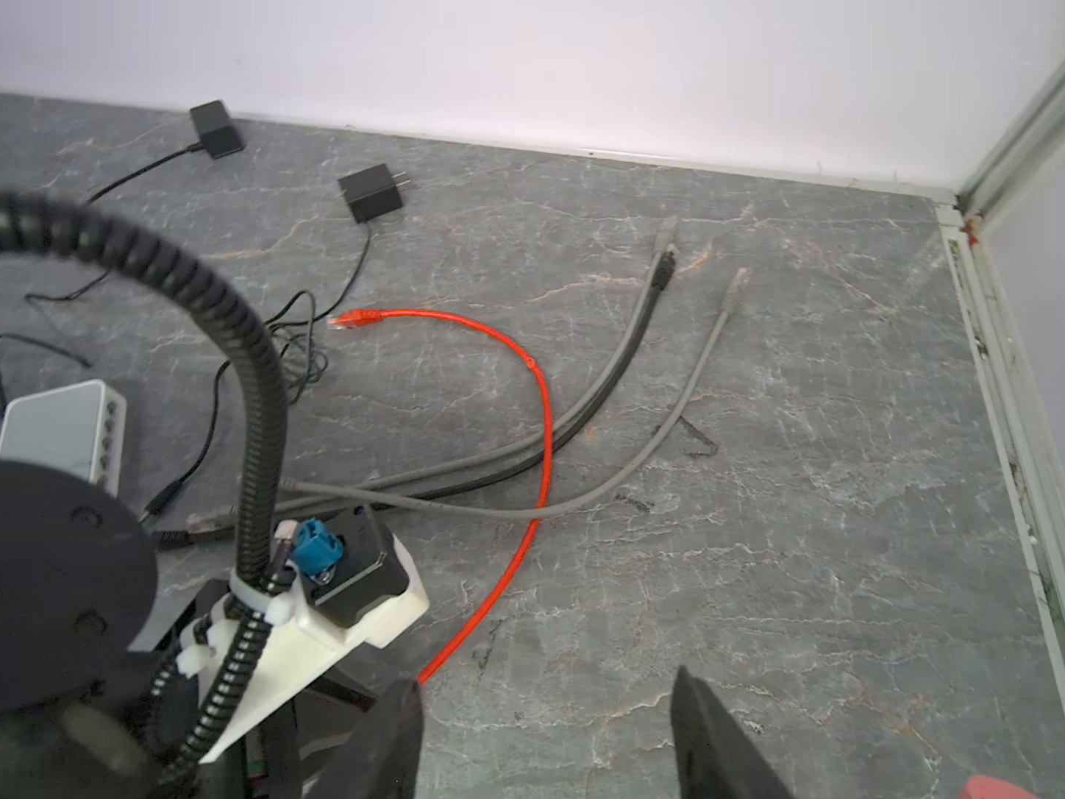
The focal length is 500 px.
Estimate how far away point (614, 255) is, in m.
0.459
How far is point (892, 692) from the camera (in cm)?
30.1
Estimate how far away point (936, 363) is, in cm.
40.4
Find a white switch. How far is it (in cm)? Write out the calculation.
Pixel: (60, 427)
Endpoints: (6, 407), (124, 442)
Size in the image = √((124 − 6)² + (442 − 407)²) = 123 px
Real size ≈ 8.6 cm
Depth = focal length × real size / size in the image = 500 × 8.6 / 123 = 35.0 cm
